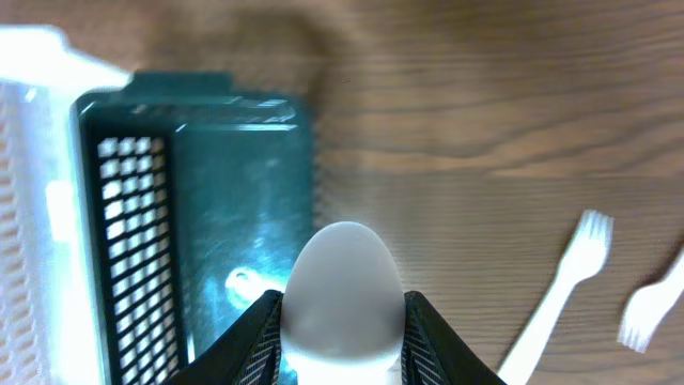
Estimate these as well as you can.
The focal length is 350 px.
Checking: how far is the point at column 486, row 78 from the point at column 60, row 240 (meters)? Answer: 0.361 m
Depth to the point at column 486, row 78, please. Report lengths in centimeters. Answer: 25.3 cm
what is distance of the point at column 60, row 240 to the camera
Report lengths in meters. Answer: 0.283 m
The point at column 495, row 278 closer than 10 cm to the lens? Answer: No
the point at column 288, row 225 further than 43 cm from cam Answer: No
